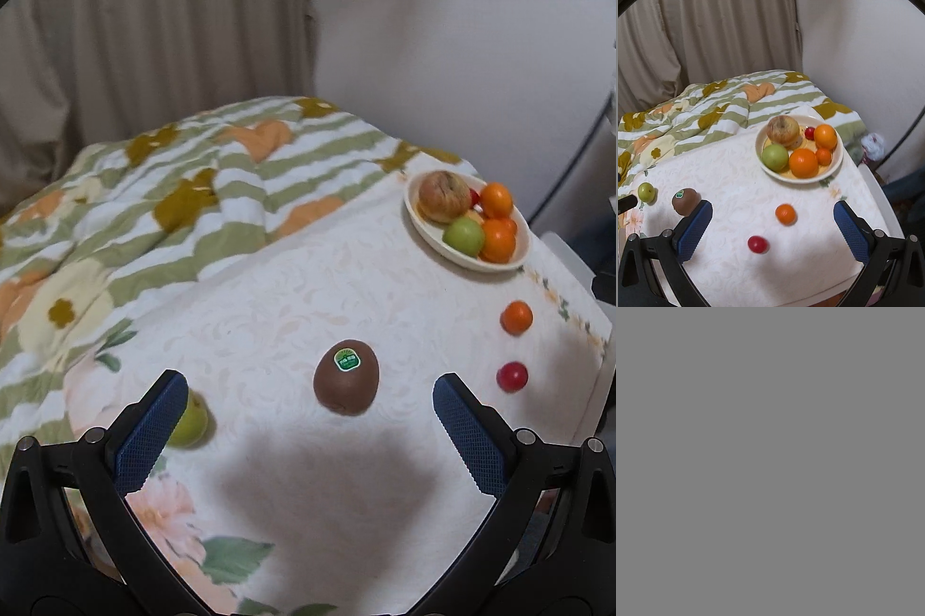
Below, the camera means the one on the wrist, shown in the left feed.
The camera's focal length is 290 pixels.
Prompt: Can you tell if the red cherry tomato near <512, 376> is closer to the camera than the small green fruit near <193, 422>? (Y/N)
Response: N

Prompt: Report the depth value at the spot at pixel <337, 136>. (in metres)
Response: The depth is 0.808 m.

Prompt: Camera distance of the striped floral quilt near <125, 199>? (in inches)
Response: Roughly 25.2 in from the viewpoint.

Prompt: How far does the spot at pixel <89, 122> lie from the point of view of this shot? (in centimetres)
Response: That's 74.0 cm.

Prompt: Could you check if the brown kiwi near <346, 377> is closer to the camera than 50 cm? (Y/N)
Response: Y

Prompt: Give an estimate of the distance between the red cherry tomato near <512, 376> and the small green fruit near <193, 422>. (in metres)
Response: 0.290 m or so.

